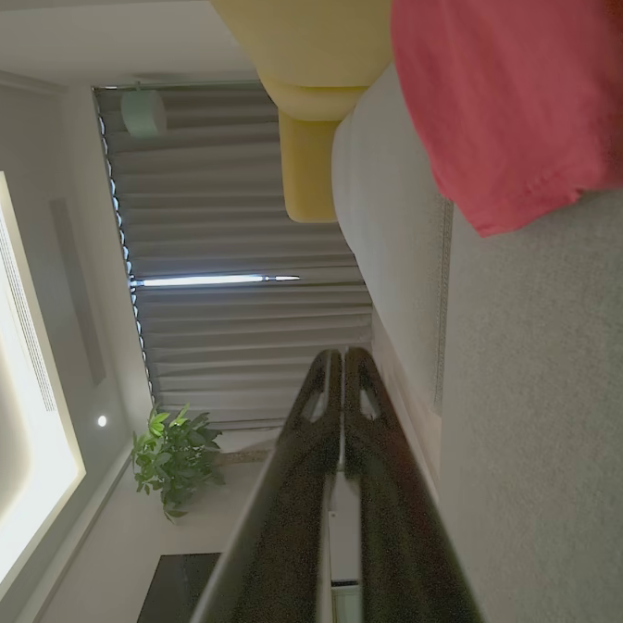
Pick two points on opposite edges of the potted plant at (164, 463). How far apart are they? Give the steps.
Actual size ≈ 59.5 cm
Endpoints: (133, 467), (215, 459)
Size in pixels = √((215 - 133)² + (467 - 459)²) = 82 px
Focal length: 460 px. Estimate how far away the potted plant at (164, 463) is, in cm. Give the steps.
Depth = focal length · actual size / size in pixels = 460 · 59.5 / 82 = 333.8 cm
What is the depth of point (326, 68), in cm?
105.7
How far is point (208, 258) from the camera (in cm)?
371.1
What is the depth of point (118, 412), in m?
4.055
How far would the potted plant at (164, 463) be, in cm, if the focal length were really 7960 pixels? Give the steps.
Depth = focal length · actual size / size in pixels = 7960 · 59.5 / 82 = 5775.9 cm
